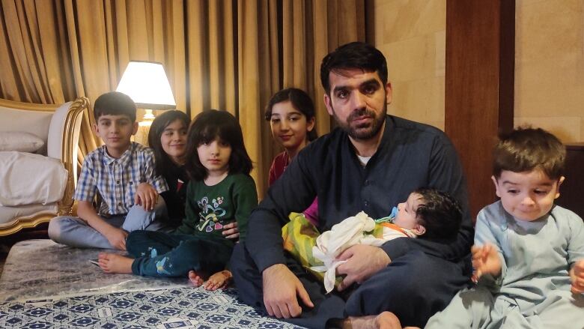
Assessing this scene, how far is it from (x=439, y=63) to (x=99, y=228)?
91.7 inches

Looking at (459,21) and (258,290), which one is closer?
(258,290)

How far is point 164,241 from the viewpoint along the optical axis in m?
2.14

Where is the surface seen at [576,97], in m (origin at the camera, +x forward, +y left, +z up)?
(2.52, -1.39, 0.33)

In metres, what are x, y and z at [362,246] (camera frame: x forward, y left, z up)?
(1.44, -0.20, -0.23)

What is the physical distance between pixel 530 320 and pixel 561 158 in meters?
0.42

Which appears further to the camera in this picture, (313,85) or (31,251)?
(313,85)

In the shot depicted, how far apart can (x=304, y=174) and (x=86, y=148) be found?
2.28m

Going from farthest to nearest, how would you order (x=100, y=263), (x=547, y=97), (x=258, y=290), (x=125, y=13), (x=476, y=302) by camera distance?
(x=125, y=13) > (x=547, y=97) > (x=100, y=263) > (x=258, y=290) > (x=476, y=302)

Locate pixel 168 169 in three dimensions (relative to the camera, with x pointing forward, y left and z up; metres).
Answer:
(2.54, 0.61, -0.03)

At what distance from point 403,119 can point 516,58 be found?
1.40 meters

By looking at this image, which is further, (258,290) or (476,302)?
(258,290)

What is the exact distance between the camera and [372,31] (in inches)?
160

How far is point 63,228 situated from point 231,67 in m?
1.82

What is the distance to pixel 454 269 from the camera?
1408mm

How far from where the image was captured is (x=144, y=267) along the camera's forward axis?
2004 mm

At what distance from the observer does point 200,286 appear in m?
1.91

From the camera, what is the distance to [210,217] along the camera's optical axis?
83.4 inches

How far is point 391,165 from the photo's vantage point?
1.61 meters

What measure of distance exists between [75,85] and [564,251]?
3.13 meters

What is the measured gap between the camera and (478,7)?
2.63 metres

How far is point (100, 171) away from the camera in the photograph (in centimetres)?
246

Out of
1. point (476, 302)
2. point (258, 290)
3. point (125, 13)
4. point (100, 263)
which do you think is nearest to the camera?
point (476, 302)
